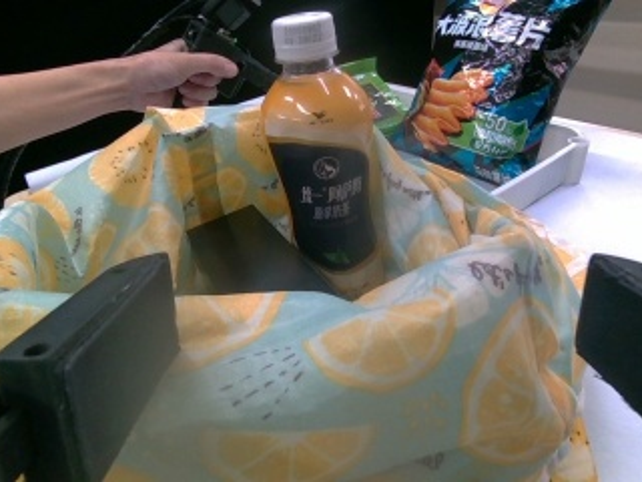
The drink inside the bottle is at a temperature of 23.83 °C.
Tell me by how much the point at 618,141 is farther from the camera than the point at 402,318. (Unit: millimetres) Answer in a sentence. Answer: The front-to-back separation from the point at 402,318 back to the point at 618,141 is 317 mm.
Tell which is farther away: the orange drink bottle at 317,139 or the point at 265,426. Answer in a sentence. Answer: Of the orange drink bottle at 317,139 and the point at 265,426, the one farther from the camera is the orange drink bottle at 317,139.
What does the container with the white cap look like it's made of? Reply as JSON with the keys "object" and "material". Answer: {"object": "bottle", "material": "clear plastic"}
How far from the camera would you say the point at 61,119 is? (Unit: millimetres) Answer in a sentence. Answer: The distance between the lens and the point at 61,119 is 448 mm.
Is the point at 123,73 farther from the camera than the point at 279,304? Answer: Yes.
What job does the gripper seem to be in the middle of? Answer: Packing or unpacking a bag
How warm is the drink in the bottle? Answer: The drink is at 23.83 °C.
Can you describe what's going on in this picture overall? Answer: A fabric bag with a citrus-slice print sits open on a white table, with a bottled drink and a dark, flat-sided object inside it. Behind it are a dark snack bag and a green packet by a pale tray, and a person's hand reaches in from the left holding a black device. Two black gripper jaws frame the view at the lower left and right.
